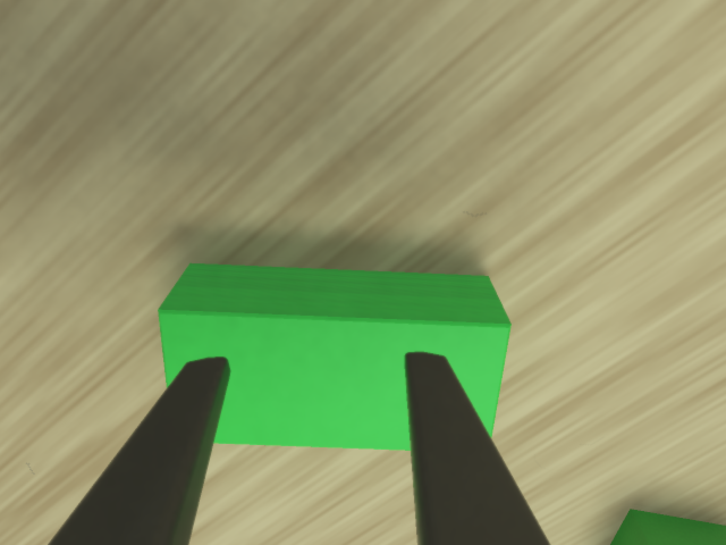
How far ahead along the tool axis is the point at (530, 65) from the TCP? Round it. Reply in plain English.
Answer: About 2 inches.
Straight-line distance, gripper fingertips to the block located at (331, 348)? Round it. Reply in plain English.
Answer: 1 inch away.
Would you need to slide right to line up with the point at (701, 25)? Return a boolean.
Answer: true
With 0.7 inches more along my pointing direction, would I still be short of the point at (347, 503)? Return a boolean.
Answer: true
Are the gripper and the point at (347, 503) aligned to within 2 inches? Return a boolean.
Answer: false
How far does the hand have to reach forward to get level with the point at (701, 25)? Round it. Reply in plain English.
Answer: The point at (701, 25) is 2 inches ahead.
